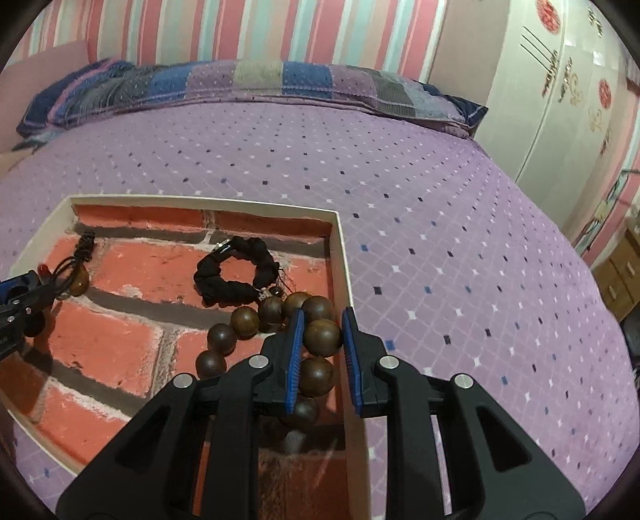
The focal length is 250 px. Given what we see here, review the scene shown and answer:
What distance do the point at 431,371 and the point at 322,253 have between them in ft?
0.457

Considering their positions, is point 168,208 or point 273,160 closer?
point 168,208

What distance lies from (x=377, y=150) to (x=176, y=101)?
2.219 ft

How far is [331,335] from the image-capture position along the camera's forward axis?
10.9cm

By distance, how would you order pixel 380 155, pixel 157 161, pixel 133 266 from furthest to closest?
pixel 380 155
pixel 157 161
pixel 133 266

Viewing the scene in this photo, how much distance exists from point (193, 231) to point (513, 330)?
1.119 feet

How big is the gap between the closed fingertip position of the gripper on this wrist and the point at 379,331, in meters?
0.069

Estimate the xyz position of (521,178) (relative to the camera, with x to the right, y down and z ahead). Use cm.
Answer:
(107.5, -40.9, 94.3)

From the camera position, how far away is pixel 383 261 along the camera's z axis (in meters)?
0.233

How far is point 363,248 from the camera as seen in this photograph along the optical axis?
24.1 cm

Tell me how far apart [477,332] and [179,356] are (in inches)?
9.59

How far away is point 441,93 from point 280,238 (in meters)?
1.364

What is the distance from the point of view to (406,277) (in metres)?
0.221

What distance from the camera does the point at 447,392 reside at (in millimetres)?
61

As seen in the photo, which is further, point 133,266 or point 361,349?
point 133,266

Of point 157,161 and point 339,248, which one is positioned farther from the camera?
point 157,161

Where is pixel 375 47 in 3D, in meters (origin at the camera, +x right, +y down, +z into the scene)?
(0.315, -1.172, 1.006)

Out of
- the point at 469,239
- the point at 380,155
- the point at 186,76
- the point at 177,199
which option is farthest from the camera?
the point at 186,76

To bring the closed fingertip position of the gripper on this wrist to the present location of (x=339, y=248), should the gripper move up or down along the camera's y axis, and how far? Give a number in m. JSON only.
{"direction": "up", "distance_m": 0.042}

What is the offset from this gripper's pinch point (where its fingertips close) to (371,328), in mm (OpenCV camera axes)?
(38, 19, 49)

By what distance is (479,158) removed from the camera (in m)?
0.664

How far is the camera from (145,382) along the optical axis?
0.381ft

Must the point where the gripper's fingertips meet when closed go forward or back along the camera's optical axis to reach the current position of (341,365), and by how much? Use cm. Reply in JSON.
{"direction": "forward", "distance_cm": 2.1}

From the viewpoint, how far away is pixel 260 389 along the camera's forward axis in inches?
2.59

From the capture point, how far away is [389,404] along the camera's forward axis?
0.200 feet

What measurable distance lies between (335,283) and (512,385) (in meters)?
0.190

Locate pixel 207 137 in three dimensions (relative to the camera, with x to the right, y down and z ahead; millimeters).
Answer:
(-212, -224, 399)
